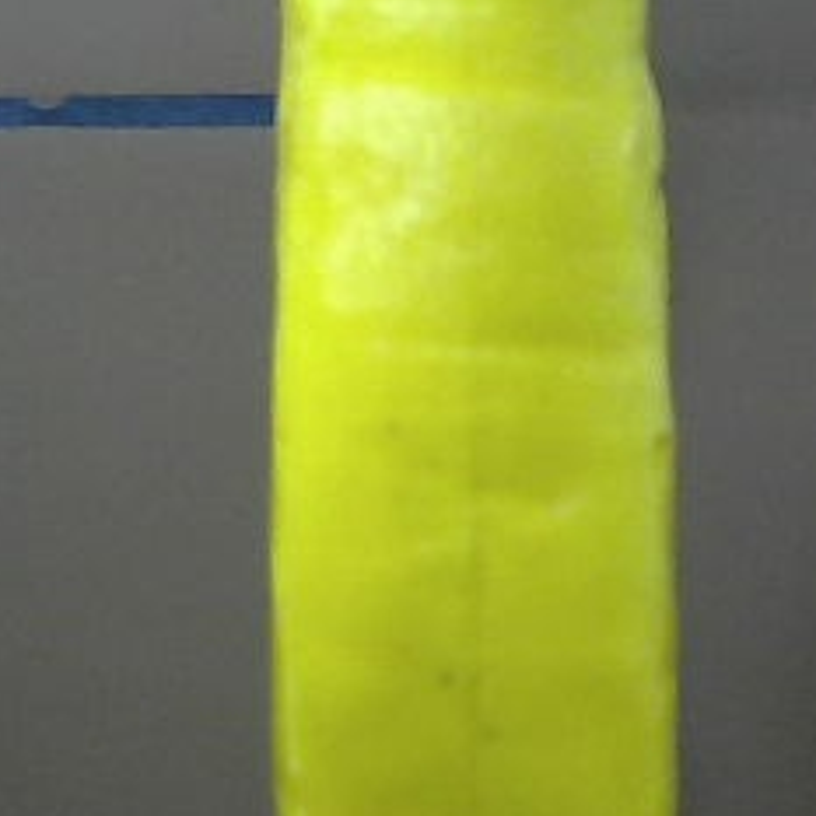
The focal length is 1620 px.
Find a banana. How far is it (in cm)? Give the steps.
Position in the image: (467, 383)
Edge pixels: (278, 306), (667, 306)
Span in the image = 667 - 278 = 389 px
Physical span ~ 3.4 cm
Depth = focal length * physical span / span in the image = 1620 * 3.4 / 389 = 14.2 cm
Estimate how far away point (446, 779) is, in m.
0.13
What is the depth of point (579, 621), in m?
0.13
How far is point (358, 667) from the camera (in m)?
0.14
